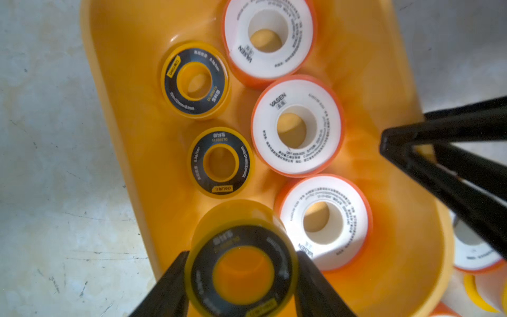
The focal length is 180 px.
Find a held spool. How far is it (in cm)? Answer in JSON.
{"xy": [241, 277], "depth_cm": 7.9}
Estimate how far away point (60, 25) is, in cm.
16.6
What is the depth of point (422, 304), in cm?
9.5
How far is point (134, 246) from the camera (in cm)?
16.8
